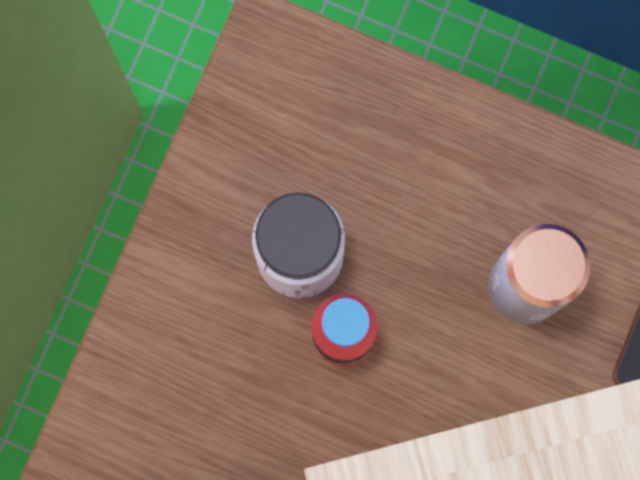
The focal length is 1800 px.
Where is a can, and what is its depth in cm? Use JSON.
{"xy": [539, 274], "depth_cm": 113.3}
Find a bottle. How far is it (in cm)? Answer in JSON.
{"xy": [344, 329], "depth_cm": 115.9}
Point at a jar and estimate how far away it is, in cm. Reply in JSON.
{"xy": [299, 244], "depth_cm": 115.7}
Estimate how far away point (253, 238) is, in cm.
117.7
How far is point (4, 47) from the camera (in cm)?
143.2
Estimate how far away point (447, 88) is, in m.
1.285
